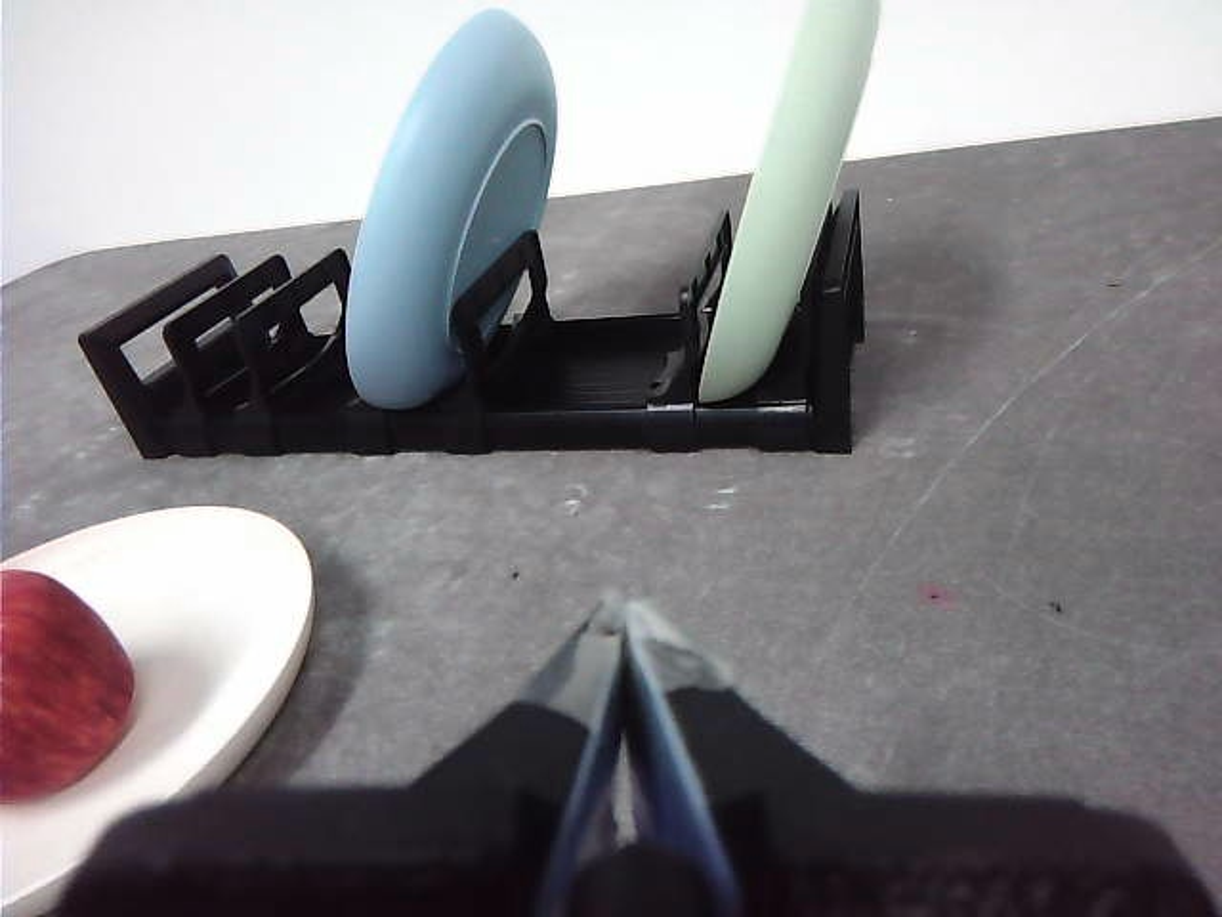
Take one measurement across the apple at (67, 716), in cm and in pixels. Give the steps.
Actual span ≈ 6.5 cm
Edges: (67, 589), (67, 788)
Span in pixels = 788 − 589 = 199 px
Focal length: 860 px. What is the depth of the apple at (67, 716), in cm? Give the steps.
Depth = focal length × actual span / span in pixels = 860 × 6.5 / 199 = 28.1 cm
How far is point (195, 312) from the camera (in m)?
0.471
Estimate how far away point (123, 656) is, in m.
0.310
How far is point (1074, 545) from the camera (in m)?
0.302
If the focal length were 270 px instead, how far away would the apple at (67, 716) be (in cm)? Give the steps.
Depth = focal length × actual span / span in pixels = 270 × 6.5 / 199 = 8.8 cm
